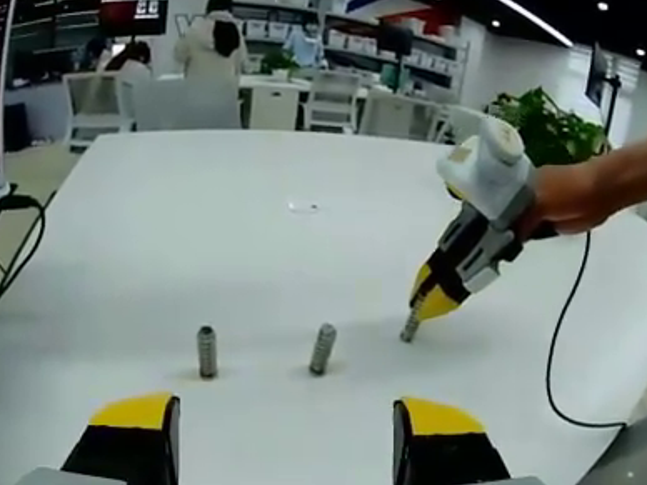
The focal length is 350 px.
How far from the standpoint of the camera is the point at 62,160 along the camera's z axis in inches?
112.61

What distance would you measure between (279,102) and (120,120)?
1381mm

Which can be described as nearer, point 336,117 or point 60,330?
point 60,330

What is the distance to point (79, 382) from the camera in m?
0.244

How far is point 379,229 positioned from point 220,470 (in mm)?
471

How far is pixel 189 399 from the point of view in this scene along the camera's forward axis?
266mm

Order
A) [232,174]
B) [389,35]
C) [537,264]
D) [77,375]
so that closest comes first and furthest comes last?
[77,375] < [537,264] < [232,174] < [389,35]

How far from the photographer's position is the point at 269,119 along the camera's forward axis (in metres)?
2.925

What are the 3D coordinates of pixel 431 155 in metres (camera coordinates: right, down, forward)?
(0.396, -0.314, 1.221)

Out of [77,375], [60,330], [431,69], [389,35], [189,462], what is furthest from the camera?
[431,69]

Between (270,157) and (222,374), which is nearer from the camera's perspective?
(222,374)

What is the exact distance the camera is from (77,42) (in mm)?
3825

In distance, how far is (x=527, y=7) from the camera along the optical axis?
403.0cm

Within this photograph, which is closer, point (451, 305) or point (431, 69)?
point (451, 305)

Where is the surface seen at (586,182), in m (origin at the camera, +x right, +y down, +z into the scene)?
(0.234, -0.052, 0.246)

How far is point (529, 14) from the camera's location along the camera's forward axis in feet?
13.438

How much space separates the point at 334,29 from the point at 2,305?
5.965 metres

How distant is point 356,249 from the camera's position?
538 millimetres

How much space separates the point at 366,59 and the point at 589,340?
19.462ft

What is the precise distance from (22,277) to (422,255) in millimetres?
591

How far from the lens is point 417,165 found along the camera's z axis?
105.3 centimetres

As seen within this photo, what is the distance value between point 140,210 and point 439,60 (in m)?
6.870

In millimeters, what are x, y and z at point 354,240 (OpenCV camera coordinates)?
(49, -3, 562)
